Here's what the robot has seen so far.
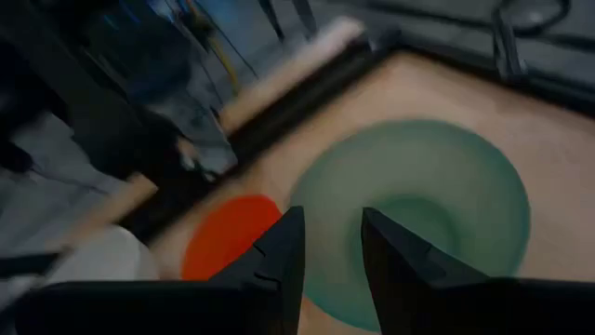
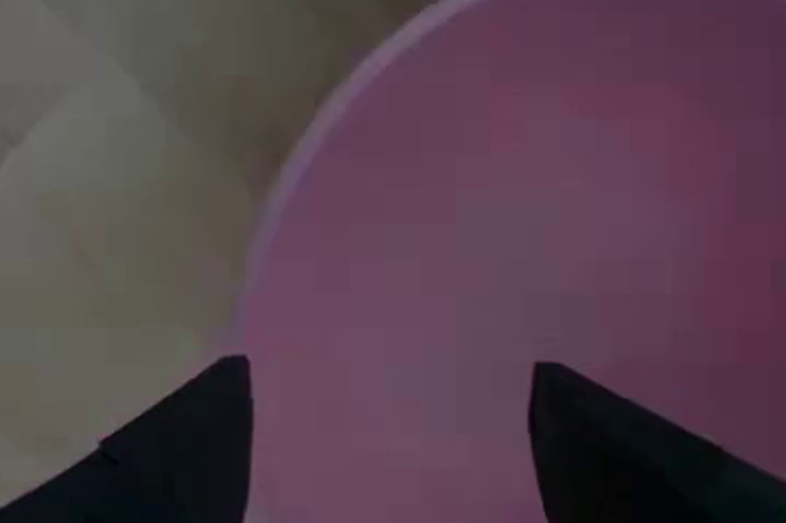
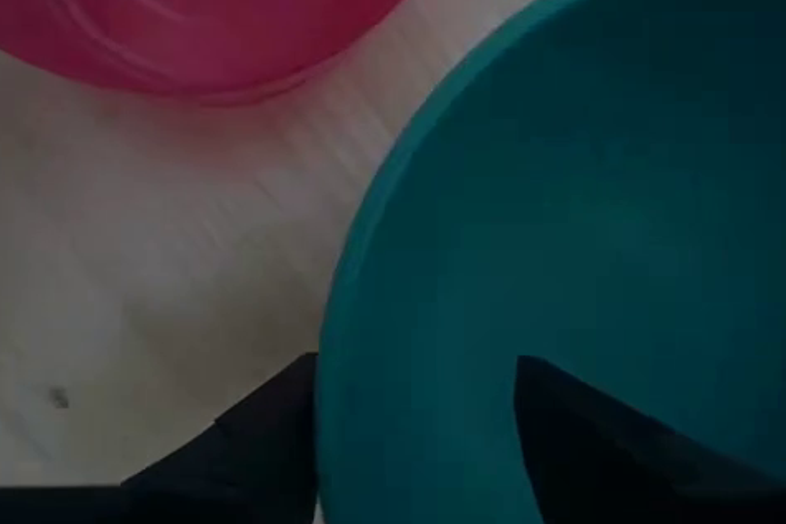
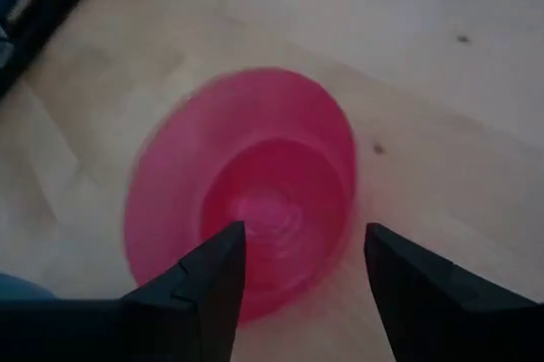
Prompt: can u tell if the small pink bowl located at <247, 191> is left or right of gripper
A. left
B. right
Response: A

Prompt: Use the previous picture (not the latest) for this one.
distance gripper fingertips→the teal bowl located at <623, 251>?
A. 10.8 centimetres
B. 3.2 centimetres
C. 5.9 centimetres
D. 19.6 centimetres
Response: C

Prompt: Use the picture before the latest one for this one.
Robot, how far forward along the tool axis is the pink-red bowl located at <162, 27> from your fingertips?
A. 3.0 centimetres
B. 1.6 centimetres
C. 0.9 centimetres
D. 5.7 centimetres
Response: D

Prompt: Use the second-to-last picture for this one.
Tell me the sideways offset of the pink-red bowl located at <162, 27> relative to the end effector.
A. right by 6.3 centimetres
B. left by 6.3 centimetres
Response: B

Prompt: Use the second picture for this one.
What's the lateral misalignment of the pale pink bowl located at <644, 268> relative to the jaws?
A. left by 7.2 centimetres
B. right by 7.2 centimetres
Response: B

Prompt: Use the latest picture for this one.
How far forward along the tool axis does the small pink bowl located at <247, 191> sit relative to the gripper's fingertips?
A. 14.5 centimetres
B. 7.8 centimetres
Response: B

